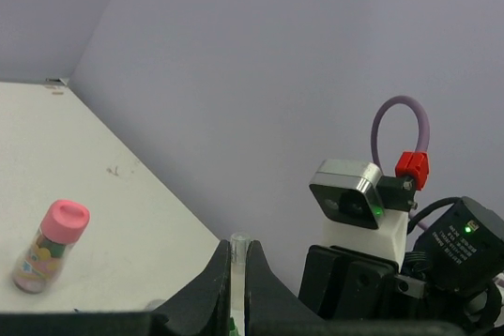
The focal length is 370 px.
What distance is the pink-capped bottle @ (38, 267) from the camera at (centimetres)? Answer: 41.0 centimetres
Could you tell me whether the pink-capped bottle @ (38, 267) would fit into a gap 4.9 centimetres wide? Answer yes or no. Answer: yes
